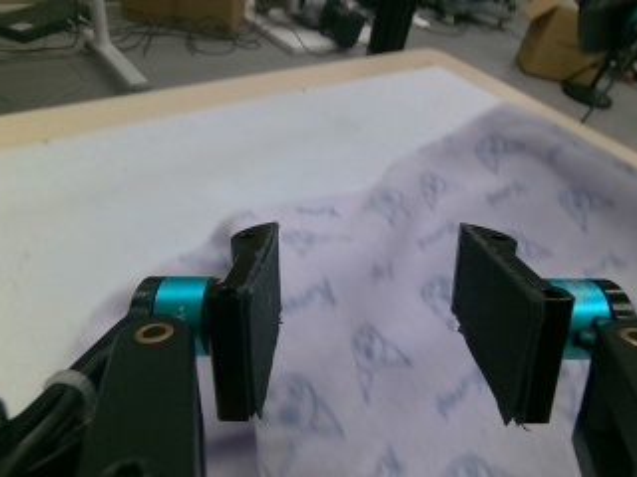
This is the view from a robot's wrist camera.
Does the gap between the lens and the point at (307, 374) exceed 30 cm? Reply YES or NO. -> NO
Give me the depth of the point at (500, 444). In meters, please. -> Around 0.174 m
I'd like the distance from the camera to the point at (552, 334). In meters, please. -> Around 0.070 m
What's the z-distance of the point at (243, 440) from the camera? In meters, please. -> Around 0.158 m
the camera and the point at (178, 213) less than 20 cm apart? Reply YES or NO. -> NO
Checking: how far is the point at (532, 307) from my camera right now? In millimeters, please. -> Around 71 mm
